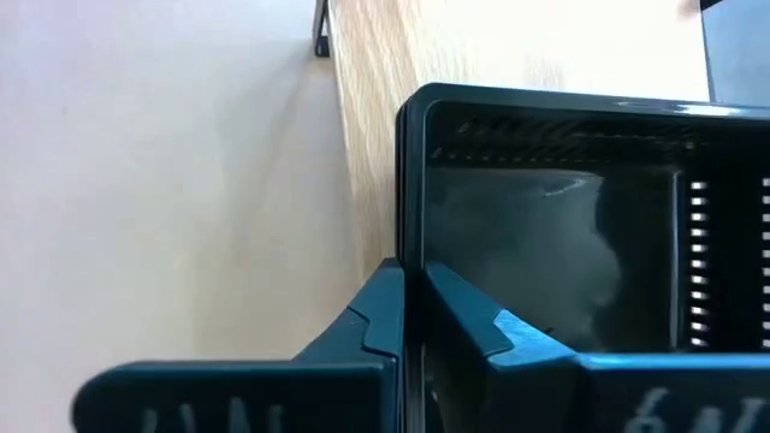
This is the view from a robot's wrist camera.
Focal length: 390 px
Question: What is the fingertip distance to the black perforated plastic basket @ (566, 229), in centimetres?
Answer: Around 9.0 centimetres.

